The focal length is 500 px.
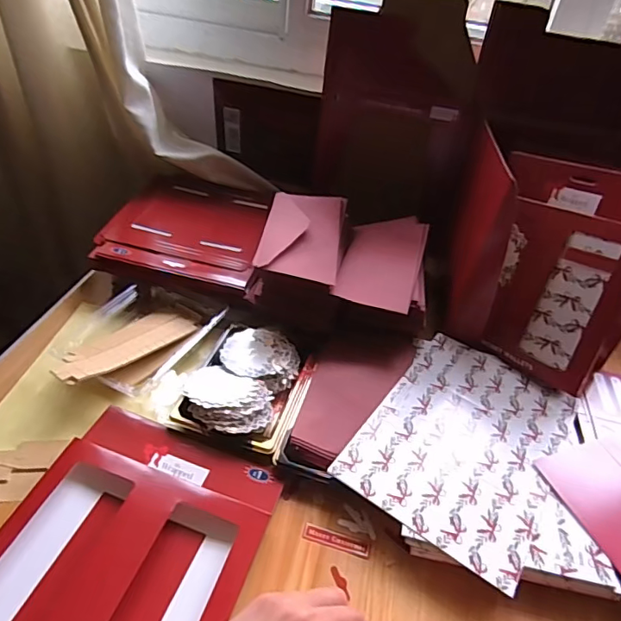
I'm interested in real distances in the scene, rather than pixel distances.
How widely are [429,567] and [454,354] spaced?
25.4cm

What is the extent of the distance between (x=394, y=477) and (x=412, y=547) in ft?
0.20

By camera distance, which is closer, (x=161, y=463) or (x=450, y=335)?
(x=161, y=463)

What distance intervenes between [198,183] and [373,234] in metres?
0.30

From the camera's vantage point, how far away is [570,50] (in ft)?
2.08

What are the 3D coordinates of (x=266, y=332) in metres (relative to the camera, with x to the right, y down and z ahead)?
(-0.053, 0.026, 0.595)

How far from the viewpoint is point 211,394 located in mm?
503

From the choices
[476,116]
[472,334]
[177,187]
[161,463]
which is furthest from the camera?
[177,187]

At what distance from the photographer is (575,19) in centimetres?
73.7

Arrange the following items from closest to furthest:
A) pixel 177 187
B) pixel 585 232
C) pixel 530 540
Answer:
pixel 530 540
pixel 585 232
pixel 177 187

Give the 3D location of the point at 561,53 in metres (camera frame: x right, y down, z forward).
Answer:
(0.319, -0.327, 0.636)

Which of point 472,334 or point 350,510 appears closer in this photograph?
point 350,510

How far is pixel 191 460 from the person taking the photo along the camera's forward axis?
1.578 feet

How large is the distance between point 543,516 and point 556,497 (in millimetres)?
28

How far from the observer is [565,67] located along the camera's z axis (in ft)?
2.12

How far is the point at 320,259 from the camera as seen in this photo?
599mm

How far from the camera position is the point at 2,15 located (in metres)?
0.69

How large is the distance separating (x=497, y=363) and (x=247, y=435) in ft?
1.02

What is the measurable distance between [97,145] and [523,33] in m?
0.69

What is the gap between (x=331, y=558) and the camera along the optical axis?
1.403 ft

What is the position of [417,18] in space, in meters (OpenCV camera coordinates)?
(0.133, -0.361, 0.619)

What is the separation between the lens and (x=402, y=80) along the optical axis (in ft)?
2.21
